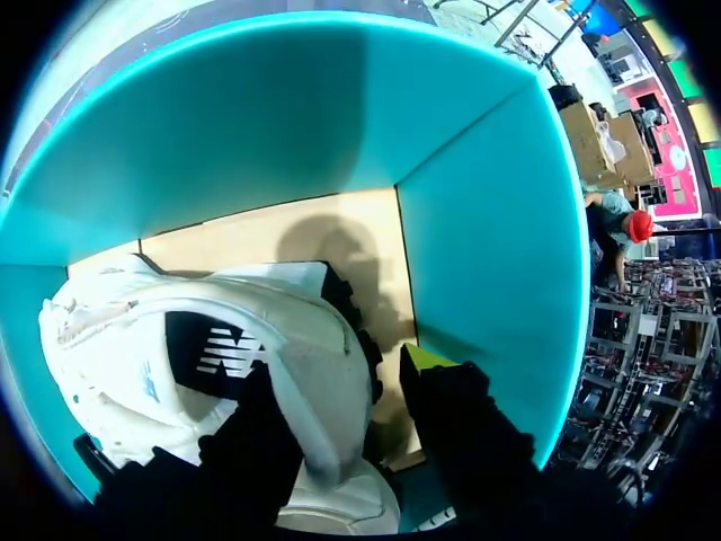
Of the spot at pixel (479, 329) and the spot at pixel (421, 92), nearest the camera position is the spot at pixel (421, 92).
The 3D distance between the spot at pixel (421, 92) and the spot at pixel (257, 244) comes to 5.3 inches.
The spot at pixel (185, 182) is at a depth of 3.0 inches.
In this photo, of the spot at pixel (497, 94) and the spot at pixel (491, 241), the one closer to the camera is the spot at pixel (497, 94).
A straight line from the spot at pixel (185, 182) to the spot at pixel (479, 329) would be 6.0 inches long.
